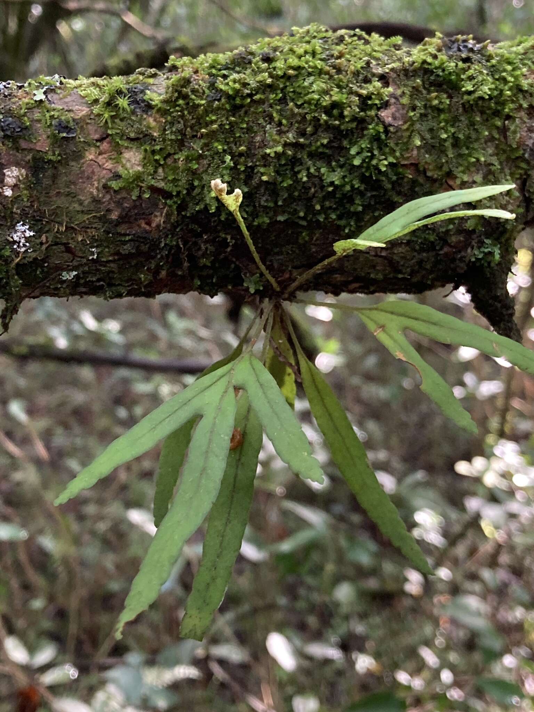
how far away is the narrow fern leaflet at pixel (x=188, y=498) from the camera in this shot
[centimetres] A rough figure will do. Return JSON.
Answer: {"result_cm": 20}
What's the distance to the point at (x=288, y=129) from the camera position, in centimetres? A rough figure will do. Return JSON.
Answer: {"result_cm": 24}
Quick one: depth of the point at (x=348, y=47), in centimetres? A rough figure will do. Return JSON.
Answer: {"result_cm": 25}
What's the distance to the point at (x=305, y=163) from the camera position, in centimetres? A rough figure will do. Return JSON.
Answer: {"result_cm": 24}
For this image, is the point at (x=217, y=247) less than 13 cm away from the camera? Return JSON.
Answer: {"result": false}
